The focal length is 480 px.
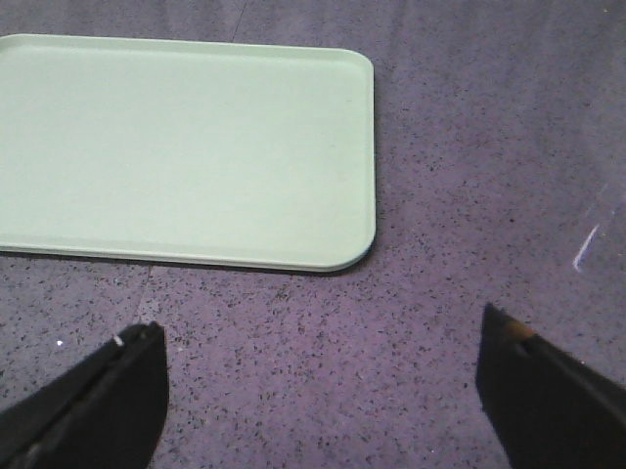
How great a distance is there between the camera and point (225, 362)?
260 mm

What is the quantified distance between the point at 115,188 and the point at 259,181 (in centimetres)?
10.3

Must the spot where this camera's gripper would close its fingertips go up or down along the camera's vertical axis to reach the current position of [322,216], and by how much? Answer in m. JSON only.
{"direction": "up", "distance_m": 0.037}

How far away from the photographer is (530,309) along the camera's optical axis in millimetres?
284

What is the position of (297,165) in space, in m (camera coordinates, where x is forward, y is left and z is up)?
(0.367, 0.009, 0.044)

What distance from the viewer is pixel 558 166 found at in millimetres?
372

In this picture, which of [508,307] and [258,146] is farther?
[258,146]

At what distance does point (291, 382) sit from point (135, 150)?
226mm

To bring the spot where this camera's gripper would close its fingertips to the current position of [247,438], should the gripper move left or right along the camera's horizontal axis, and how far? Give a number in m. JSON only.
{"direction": "left", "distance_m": 0.033}

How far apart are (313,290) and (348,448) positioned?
0.092 metres

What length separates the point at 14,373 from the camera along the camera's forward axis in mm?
256

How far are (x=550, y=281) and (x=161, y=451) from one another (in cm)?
23.9

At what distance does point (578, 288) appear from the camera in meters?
0.294

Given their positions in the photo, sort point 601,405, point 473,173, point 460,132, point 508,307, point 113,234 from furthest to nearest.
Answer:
point 460,132 → point 473,173 → point 113,234 → point 508,307 → point 601,405

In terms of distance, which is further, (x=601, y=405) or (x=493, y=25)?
(x=493, y=25)

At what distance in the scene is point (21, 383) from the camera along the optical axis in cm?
25.2

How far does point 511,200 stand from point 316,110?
175mm

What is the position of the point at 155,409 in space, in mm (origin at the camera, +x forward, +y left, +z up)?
(109, 35, -42)

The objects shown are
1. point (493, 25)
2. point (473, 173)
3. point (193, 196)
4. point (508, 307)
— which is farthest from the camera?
point (493, 25)

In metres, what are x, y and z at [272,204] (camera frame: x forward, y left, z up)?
(0.339, 0.026, 0.013)

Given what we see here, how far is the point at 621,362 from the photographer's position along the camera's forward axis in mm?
261

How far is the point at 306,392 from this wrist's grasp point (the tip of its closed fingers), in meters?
0.144

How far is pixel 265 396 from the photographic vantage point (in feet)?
0.813

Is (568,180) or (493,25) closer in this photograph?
(568,180)

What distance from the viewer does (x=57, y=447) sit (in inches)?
2.84

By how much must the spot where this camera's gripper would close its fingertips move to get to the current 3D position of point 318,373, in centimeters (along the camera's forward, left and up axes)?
(14.0, -0.2, -4.8)

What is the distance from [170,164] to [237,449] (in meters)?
0.216
